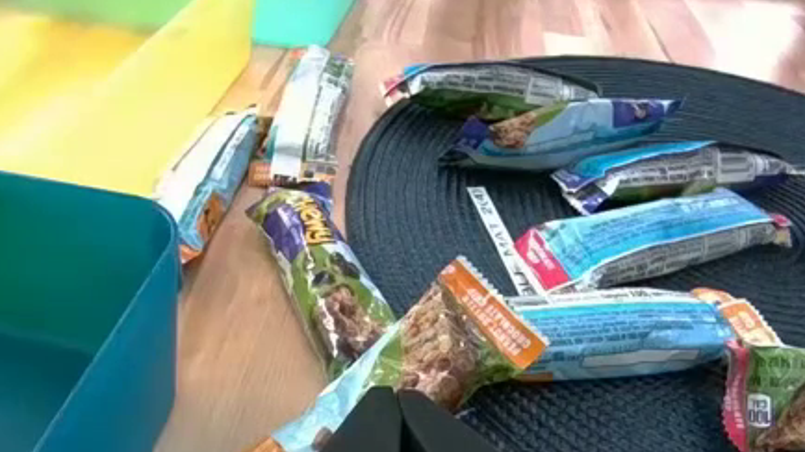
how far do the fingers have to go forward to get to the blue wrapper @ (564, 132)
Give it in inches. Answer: 8.7
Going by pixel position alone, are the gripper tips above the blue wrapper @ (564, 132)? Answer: no
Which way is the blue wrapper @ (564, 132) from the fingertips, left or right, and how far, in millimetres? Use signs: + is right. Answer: +98
